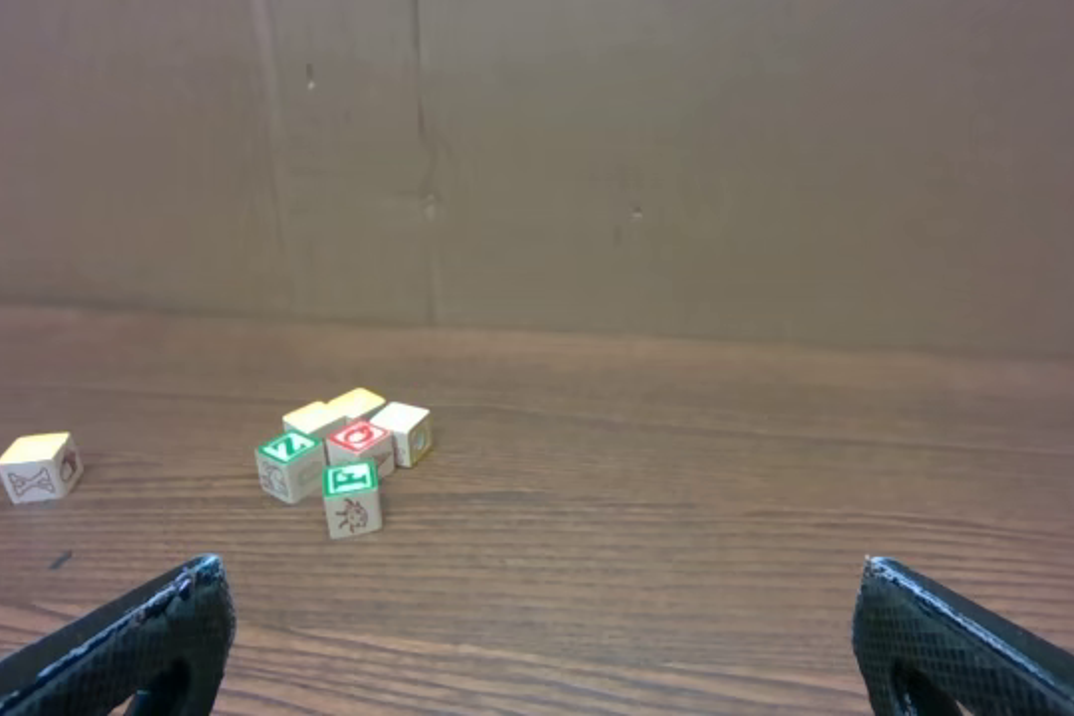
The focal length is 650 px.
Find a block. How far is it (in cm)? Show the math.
Pixel: (38, 464)
Opposite edges: (36, 437), (44, 500)
Span in the image = √((44 - 36)² + (500 - 437)²) = 64 px
True span ≈ 4.0 cm
Depth = focal length · true span / span in the image = 650 · 4.0 / 64 = 40.6 cm
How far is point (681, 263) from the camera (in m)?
0.60
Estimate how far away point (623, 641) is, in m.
0.31
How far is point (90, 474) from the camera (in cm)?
42.4
